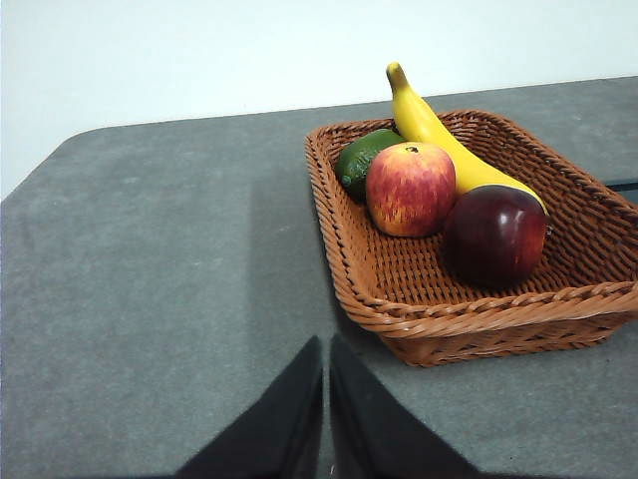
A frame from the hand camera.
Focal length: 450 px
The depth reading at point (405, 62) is 707 millimetres.
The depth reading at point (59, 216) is 455 millimetres.
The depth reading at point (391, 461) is 69 millimetres.
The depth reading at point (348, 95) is 722 millimetres.
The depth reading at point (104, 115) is 684 millimetres.
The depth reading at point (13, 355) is 294 millimetres.
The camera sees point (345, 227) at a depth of 296 millimetres.
